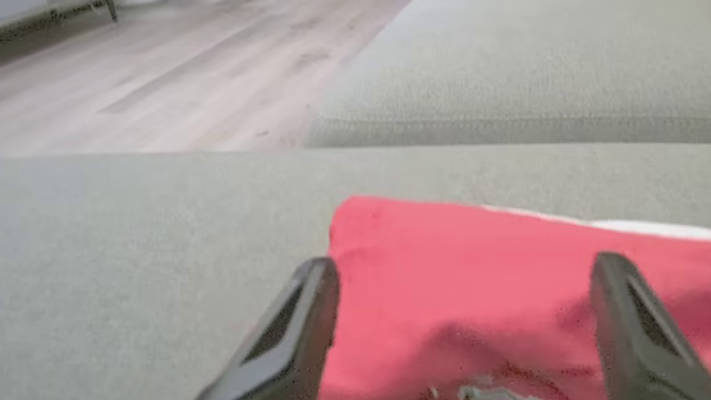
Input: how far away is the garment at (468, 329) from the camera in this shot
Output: I'd say 6.2in.
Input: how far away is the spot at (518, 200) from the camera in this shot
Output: I'd say 13.6in.
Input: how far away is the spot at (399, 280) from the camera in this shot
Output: I'd say 7.9in.
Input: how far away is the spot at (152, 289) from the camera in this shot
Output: I'd say 12.5in.
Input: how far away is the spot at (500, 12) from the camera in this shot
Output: I'd say 32.0in.
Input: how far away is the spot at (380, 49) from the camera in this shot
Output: I'd say 30.9in.
